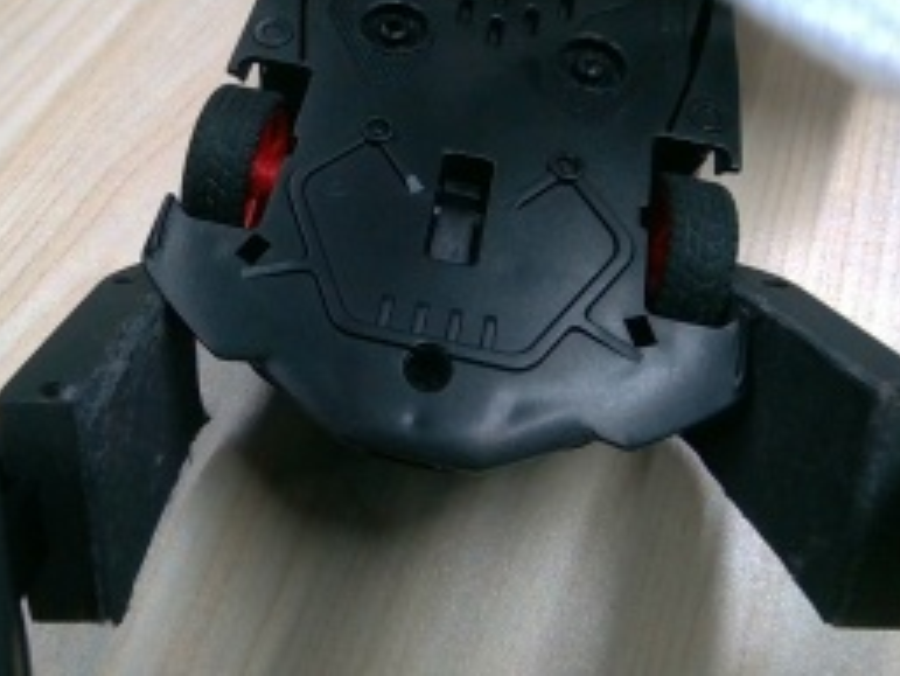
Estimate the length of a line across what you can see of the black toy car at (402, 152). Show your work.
Real span: about 5.9 cm
Edge pixels: (216, 95), (735, 255)
Span in pixels = sqrt((735 - 216)^2 + (255 - 95)^2) = 543 px
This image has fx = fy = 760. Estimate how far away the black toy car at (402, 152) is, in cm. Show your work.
Distance from the camera = focal length * real span / span in pixels = 760 * 5.9 / 543 = 8.3 cm
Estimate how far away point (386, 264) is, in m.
0.078
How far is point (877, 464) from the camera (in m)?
0.065
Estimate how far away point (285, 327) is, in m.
0.076
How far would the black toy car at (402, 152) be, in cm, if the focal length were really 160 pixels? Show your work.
Distance from the camera = focal length * real span / span in pixels = 160 * 5.9 / 543 = 1.7 cm
